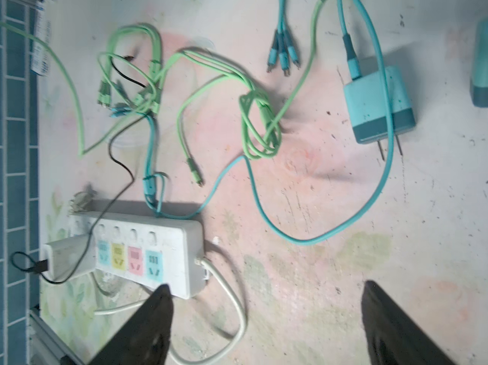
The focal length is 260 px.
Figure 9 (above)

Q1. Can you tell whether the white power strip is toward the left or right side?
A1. left

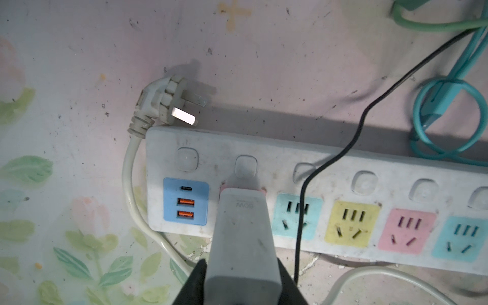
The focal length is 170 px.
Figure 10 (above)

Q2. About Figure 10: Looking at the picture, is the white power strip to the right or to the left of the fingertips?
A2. right

